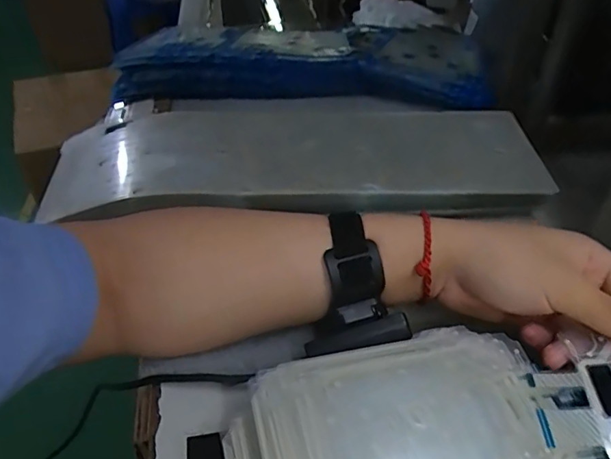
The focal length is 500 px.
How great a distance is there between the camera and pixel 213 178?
0.432 metres

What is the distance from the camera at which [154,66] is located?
609 mm

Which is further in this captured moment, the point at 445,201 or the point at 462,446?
the point at 445,201

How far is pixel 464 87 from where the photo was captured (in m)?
0.580

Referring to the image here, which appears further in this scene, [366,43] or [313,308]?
[366,43]

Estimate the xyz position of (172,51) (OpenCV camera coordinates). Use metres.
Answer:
(-0.162, -0.217, 0.602)

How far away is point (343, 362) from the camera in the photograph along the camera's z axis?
28.9cm

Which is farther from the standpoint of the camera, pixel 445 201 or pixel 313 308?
pixel 445 201

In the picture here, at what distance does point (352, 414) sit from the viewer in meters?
0.265

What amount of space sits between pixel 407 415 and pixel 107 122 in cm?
39.7

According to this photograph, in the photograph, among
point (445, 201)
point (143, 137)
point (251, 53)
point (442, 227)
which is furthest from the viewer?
point (251, 53)

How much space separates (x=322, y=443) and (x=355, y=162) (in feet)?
0.939

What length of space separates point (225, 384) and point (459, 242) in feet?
0.595

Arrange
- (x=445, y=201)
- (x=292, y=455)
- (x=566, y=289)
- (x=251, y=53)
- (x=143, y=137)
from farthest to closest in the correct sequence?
(x=251, y=53) > (x=143, y=137) > (x=445, y=201) > (x=566, y=289) > (x=292, y=455)

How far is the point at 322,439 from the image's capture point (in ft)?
0.836

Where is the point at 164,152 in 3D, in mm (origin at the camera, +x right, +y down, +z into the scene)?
(-124, -68, 437)

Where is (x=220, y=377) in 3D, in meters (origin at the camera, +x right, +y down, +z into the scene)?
(-0.058, 0.101, 0.336)

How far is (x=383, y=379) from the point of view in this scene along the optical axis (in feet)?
0.920

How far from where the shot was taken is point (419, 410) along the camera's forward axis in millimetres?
267

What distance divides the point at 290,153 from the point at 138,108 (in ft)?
0.550

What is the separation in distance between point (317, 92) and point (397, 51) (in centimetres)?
11.1

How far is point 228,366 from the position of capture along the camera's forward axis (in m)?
0.340

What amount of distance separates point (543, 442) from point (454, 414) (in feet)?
0.150
